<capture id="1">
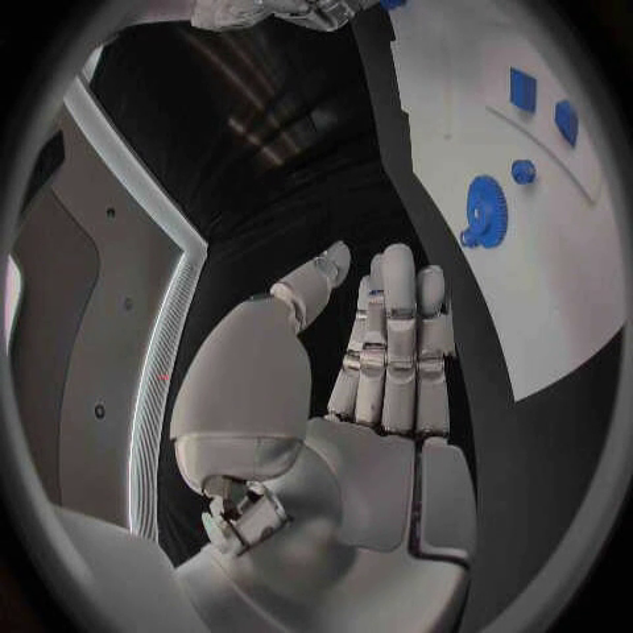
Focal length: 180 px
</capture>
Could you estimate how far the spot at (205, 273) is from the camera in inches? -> The camera is 51.5 inches from the spot at (205, 273).
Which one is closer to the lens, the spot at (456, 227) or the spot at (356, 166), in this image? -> The spot at (456, 227) is nearer the lens.
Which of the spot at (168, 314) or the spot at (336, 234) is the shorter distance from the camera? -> Going with the spot at (336, 234).
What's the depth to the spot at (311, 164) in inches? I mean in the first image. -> Somewhere near 41.8 inches.
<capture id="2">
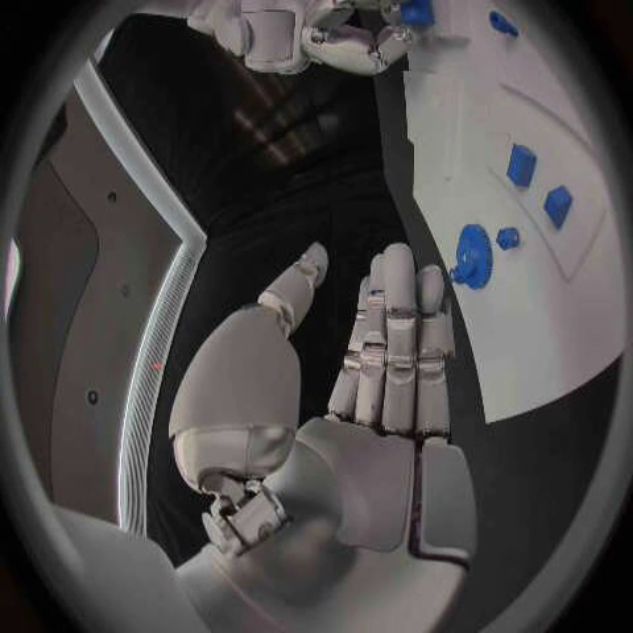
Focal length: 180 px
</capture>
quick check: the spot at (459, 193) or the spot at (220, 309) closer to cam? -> Looks like the spot at (459, 193).
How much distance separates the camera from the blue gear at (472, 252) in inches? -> 5.7 inches, roughly.
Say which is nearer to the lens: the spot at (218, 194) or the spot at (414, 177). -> That would be the spot at (414, 177).
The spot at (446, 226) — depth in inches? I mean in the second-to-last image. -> 8.9 inches.
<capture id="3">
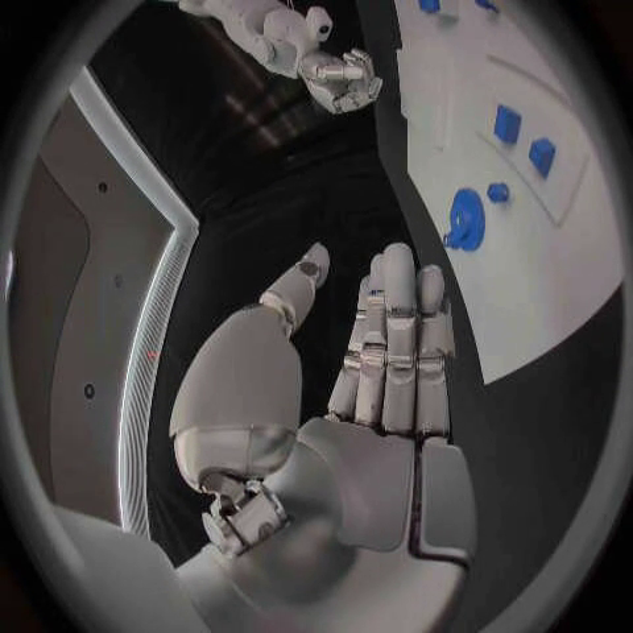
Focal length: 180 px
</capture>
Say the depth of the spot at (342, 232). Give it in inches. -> Around 32.4 inches.
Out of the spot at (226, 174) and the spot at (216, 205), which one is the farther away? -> The more distant is the spot at (216, 205).
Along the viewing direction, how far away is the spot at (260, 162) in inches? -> 41.8 inches from the camera.
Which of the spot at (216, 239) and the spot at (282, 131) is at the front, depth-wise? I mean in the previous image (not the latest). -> That's the spot at (282, 131).
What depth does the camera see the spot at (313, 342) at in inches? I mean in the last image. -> The depth is 28.2 inches.
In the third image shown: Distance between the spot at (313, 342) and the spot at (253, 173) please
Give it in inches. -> It comes to 43.9 inches.
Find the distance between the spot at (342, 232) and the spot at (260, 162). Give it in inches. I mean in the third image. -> About 31.7 inches, straight-line.
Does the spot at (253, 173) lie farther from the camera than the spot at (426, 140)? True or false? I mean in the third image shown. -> true
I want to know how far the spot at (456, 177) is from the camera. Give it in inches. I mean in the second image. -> Estimated at 6.1 inches.
